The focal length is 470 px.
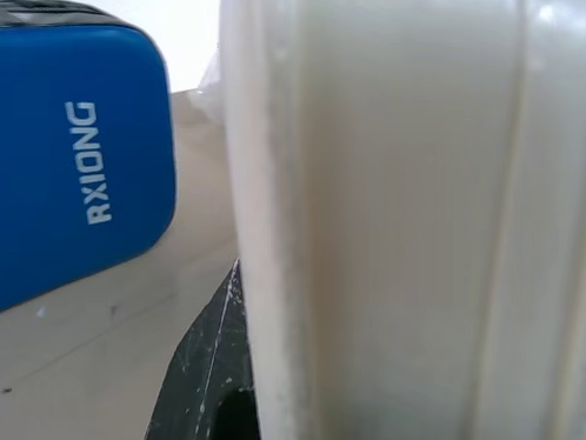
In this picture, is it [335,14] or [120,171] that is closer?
[335,14]

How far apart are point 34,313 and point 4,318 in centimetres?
1.9

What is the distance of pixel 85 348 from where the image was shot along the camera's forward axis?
30.9 cm

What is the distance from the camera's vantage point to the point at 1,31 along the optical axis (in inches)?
10.31

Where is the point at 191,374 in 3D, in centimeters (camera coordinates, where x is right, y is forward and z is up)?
(-1.4, 6.7, -2.2)

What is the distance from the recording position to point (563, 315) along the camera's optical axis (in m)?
0.060

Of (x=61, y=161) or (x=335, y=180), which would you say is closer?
(x=335, y=180)

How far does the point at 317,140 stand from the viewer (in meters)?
0.057

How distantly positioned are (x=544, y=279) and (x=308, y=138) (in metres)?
0.035

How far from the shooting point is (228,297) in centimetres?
7.8

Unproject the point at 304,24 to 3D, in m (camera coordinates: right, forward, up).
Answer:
(0.001, 0.054, 0.023)

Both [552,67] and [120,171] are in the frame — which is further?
[120,171]

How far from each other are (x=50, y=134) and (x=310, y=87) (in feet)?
0.954

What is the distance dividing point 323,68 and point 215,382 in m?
0.044

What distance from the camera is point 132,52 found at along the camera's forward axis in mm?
315

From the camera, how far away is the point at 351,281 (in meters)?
0.061

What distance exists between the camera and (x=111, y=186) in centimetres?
34.8

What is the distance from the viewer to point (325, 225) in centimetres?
6.0

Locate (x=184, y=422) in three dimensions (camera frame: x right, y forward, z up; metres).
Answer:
(-0.014, 0.061, -0.027)

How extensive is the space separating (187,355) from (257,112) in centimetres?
3.7
